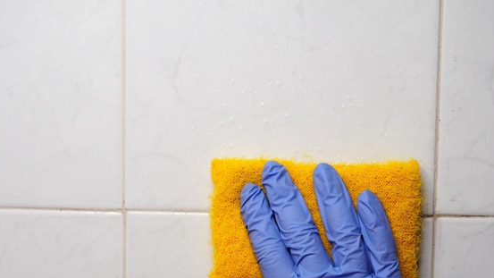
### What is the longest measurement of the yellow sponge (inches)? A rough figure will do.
5

